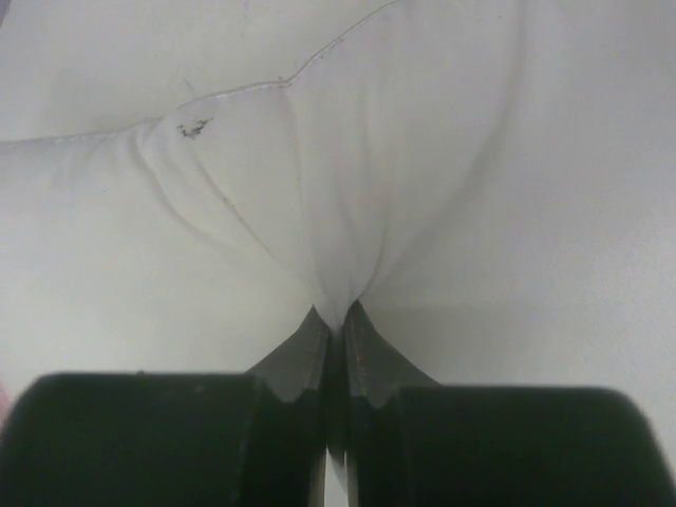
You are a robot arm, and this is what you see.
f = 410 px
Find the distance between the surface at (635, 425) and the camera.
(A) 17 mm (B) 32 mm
B
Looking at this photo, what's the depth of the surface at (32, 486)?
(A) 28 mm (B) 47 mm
A
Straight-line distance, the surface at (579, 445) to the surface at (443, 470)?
10 mm
